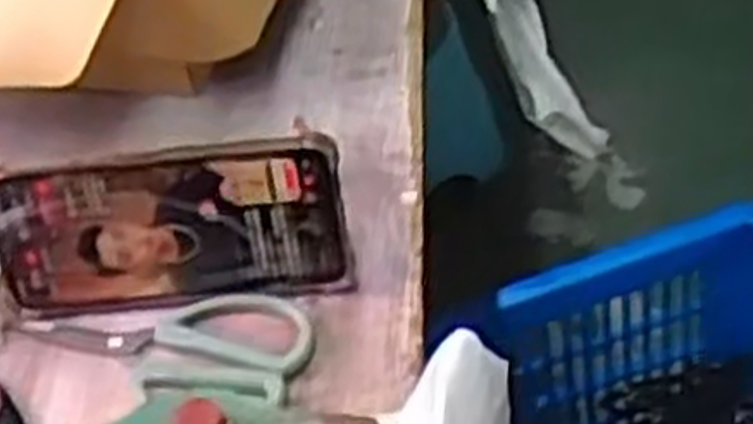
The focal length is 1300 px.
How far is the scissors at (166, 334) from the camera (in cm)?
61.6
